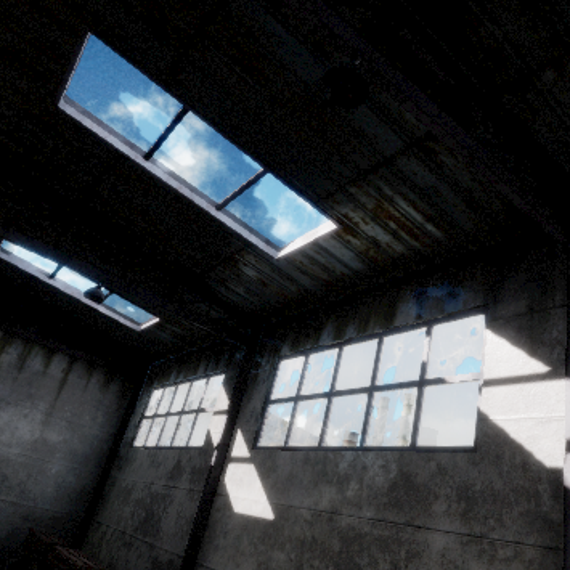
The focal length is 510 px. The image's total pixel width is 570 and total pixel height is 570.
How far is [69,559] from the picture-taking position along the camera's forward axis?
35.3 feet

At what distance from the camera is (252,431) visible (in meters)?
10.9

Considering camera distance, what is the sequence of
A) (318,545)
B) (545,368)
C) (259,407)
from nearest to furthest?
1. (545,368)
2. (318,545)
3. (259,407)

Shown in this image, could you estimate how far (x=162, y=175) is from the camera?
898cm

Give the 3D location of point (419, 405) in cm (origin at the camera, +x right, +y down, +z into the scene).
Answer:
(200, 177, 739)

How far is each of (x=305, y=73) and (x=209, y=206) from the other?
371cm

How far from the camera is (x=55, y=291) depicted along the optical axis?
15.8 meters

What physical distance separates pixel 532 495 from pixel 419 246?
4.07 m

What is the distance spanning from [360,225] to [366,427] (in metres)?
3.26

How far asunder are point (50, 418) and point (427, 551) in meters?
14.5

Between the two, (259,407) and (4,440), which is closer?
(259,407)

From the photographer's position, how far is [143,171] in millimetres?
9015

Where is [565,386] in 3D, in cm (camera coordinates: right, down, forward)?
(304, 110, 533)

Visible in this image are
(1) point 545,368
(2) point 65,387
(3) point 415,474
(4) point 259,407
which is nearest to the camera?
(1) point 545,368

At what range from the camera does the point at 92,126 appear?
851 centimetres

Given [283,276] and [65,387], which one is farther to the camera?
[65,387]

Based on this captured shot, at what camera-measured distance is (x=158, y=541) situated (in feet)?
40.4

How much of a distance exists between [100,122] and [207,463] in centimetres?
766

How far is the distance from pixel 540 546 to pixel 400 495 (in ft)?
6.87

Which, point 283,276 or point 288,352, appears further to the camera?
point 288,352

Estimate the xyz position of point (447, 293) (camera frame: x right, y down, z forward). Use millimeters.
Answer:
(2547, 130, 7871)

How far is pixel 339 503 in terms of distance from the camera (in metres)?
7.78

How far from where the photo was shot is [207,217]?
956 cm
